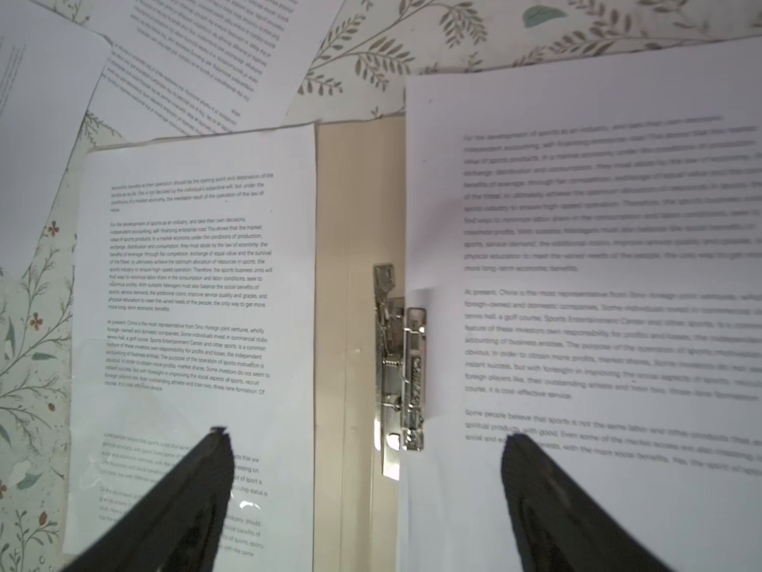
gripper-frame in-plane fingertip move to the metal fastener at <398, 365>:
1.9 centimetres right and 5.6 centimetres down
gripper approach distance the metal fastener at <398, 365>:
9.3 centimetres
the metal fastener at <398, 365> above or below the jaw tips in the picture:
above
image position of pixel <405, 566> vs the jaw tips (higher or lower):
lower
